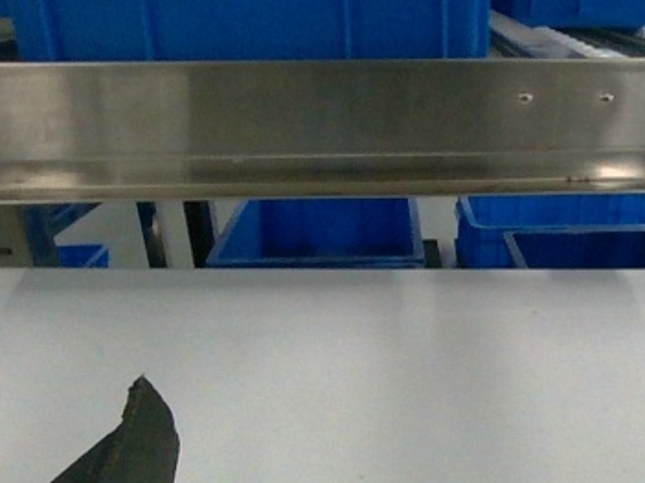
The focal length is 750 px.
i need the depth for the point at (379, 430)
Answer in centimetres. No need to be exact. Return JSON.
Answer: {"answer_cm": 46}
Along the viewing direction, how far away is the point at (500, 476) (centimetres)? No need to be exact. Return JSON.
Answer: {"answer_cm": 42}
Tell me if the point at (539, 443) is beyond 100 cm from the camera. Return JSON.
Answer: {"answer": false}
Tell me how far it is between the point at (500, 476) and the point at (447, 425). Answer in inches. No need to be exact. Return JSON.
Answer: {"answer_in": 2}
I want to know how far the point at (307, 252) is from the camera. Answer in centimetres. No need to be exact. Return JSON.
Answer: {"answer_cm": 153}
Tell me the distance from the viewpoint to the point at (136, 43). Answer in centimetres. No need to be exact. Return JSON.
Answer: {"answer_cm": 53}
